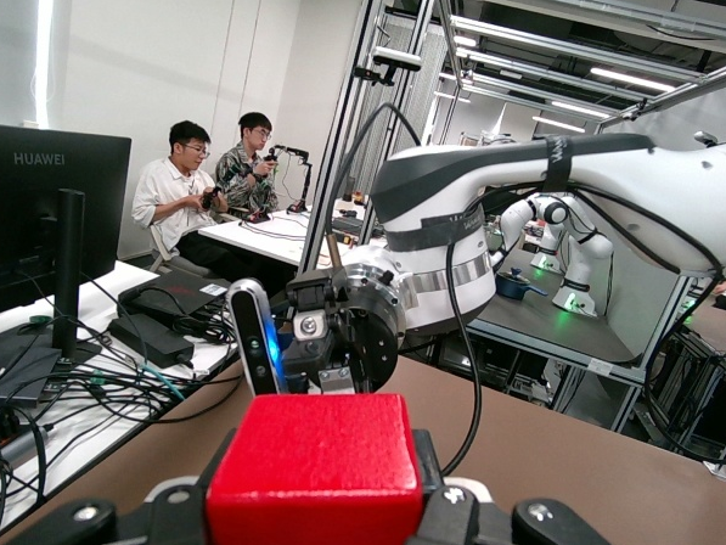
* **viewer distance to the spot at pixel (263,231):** 240.5 cm.
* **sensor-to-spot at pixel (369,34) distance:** 111.6 cm.
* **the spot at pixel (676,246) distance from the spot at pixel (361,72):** 93.3 cm.
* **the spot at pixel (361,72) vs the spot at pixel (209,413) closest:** The spot at pixel (209,413).
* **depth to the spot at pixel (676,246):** 38.5 cm.
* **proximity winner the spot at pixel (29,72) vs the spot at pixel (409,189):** The spot at pixel (409,189).
